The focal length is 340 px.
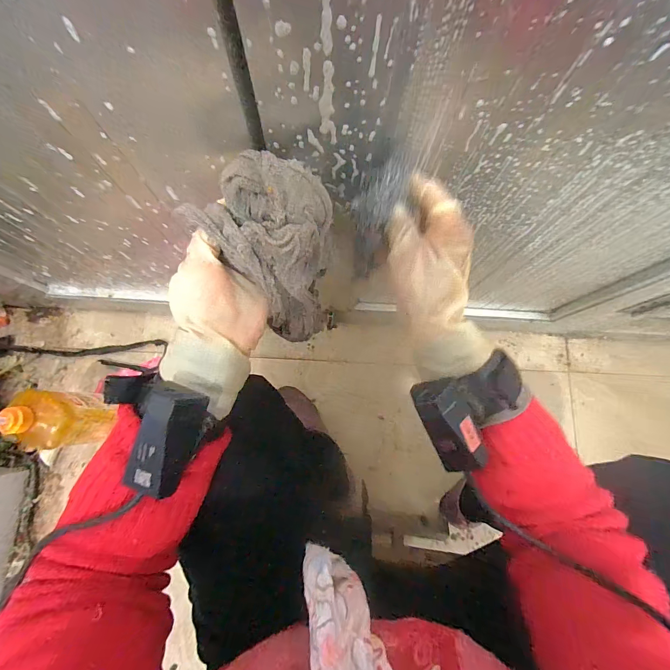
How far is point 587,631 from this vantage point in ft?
0.63

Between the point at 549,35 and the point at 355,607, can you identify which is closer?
the point at 549,35

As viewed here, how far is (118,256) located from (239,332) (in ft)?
1.08

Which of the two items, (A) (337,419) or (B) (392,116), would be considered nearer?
(B) (392,116)

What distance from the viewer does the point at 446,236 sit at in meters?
0.24

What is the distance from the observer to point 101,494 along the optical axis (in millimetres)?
231

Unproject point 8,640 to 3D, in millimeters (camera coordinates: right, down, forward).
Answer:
(-183, 171, 191)

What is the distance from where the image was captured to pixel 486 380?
0.807 ft

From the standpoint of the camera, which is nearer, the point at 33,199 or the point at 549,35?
the point at 549,35

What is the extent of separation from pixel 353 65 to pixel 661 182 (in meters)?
0.28

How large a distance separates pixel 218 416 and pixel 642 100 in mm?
349

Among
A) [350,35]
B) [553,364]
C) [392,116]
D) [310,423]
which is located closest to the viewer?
[350,35]

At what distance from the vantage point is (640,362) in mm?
713

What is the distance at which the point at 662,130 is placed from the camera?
23.0 cm

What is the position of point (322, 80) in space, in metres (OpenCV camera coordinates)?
(-0.007, -0.140, 0.188)

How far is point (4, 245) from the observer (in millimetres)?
477

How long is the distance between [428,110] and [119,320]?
72.1 centimetres

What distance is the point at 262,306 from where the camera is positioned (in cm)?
27.9

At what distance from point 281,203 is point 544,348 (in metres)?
0.71

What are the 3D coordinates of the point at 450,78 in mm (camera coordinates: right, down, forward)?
(68, -152, 201)

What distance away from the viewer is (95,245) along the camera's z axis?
1.456 feet

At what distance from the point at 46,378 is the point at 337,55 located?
83.3 centimetres

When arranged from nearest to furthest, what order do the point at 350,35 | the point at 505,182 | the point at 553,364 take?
the point at 350,35 < the point at 505,182 < the point at 553,364
